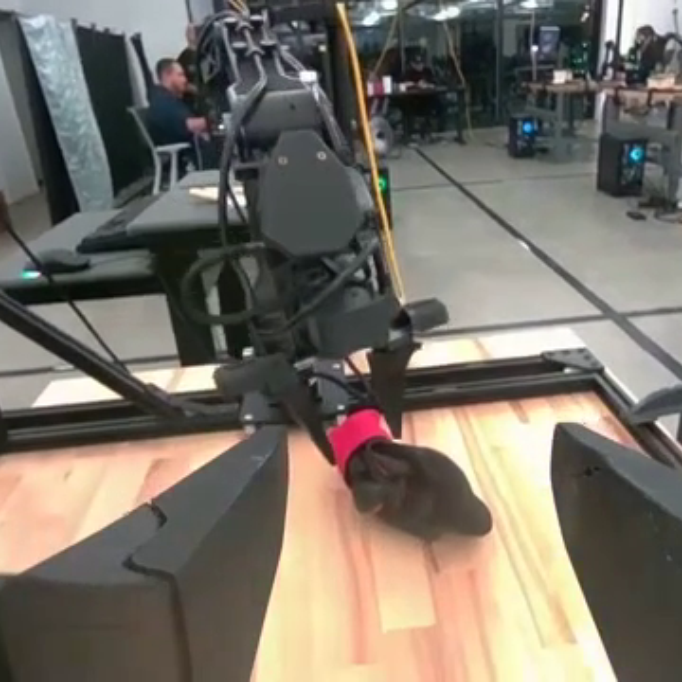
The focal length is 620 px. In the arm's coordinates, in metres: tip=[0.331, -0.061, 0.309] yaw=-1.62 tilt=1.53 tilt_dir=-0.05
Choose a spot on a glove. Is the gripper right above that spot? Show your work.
Glove: pixel (400, 480)
Where the gripper would land: below the picture
Error right in the picture ≈ 0.004 m
Error up in the picture ≈ 0.365 m
Picture right, in the arm's axes = (cos(yaw), sin(yaw)) = (cos(-1.62), sin(-1.62)) = (-0.049, -0.999)
Picture up, in the arm's axes = (-sin(yaw), cos(yaw)) = (0.999, -0.049)
Move = error right · picture right + error up · picture up = 0.004 · (-0.049, -0.999) + 0.365 · (0.999, -0.049) = (0.364, -0.022) m
New position = tip + move = (0.331, -0.061) + (0.364, -0.022) = (0.695, -0.083) m
Length of the move = √(0.364² + (-0.022)²) = 0.365 m
Lined up (within 0.02 m)? 0.365 ≥ 0.02, so no
